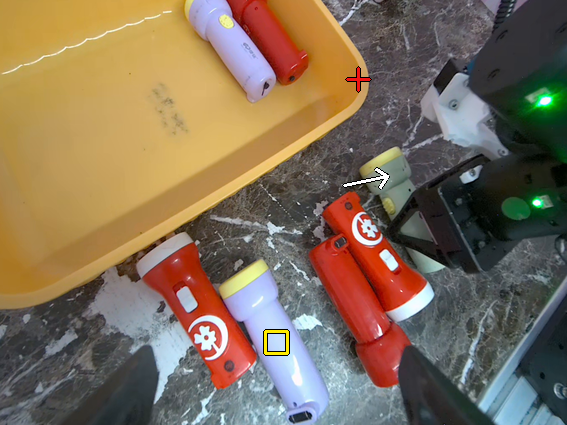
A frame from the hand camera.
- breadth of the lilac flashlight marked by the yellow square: 3.6cm
